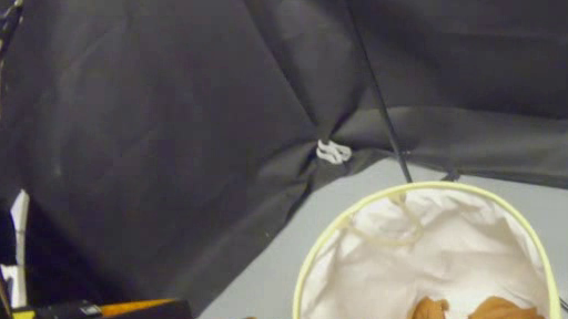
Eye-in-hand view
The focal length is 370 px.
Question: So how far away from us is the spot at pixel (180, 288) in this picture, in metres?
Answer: That's 1.112 m.

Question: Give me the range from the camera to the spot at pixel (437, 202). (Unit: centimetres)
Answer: About 47.3 cm.

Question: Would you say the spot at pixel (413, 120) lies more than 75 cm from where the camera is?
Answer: Yep.

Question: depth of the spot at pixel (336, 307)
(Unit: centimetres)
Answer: Looks like 52.8 cm.

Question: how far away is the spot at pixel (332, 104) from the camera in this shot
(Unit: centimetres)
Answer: That's 114.8 cm.

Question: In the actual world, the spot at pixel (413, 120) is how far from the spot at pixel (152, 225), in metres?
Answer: Looks like 0.861 m.

